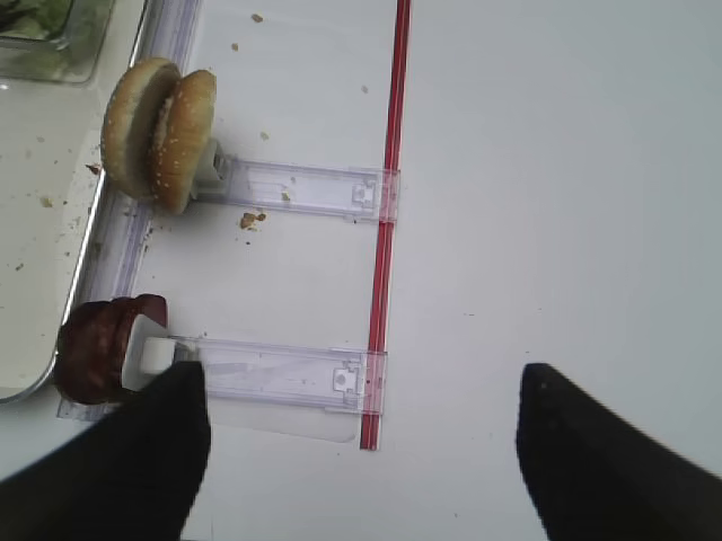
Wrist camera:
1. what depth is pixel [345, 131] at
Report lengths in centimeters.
40.2 centimetres.
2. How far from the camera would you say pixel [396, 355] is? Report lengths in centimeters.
35.3 centimetres.
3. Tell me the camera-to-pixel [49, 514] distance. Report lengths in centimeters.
6.6 centimetres.
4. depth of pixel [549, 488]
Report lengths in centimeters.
10.2 centimetres.
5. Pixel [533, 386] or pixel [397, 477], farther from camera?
Pixel [397, 477].
